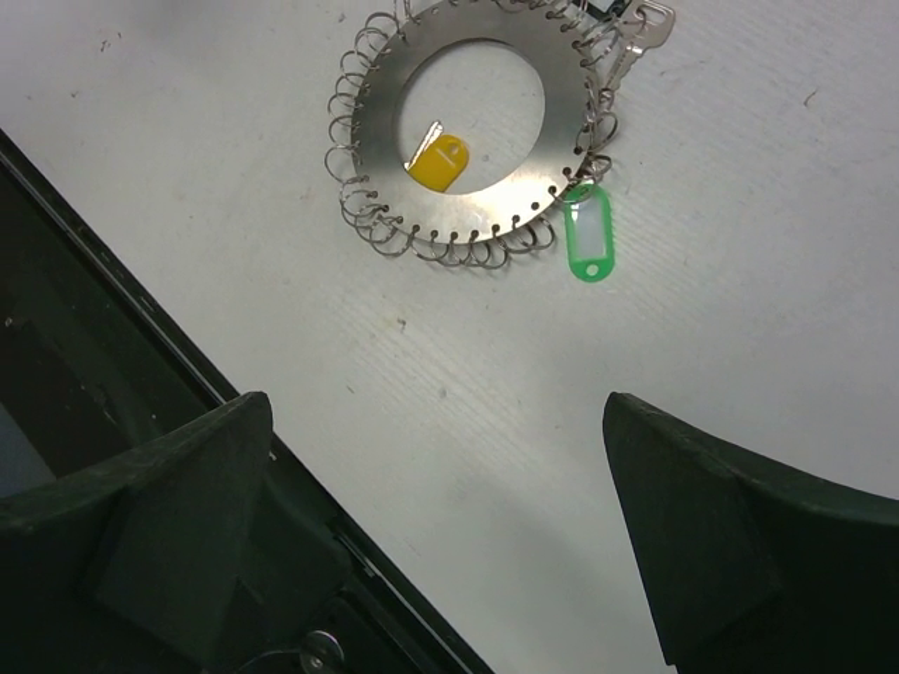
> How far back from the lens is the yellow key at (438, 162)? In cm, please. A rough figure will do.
The depth is 30 cm.
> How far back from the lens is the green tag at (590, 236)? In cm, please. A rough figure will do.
The depth is 28 cm.
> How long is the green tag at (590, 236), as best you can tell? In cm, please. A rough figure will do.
Estimated 5 cm.
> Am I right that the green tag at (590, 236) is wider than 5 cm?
no
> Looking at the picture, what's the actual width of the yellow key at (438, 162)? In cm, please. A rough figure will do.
Looks like 3 cm.
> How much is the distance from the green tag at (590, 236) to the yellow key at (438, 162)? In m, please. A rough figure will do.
The distance is about 0.09 m.
